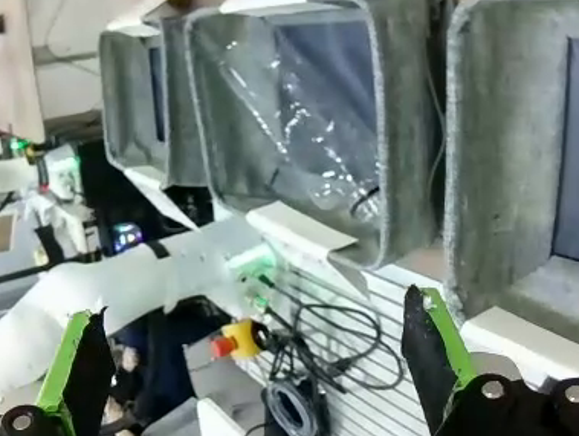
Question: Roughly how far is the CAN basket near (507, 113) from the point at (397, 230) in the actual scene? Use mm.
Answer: 125mm.

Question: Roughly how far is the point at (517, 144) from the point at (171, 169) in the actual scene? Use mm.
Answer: 428mm.

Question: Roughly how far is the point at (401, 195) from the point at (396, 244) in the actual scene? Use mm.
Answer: 40mm.

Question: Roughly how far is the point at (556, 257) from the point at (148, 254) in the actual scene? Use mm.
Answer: 674mm.

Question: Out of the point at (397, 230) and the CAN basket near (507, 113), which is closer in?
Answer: The CAN basket near (507, 113).

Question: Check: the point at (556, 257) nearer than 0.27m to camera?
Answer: Nope.

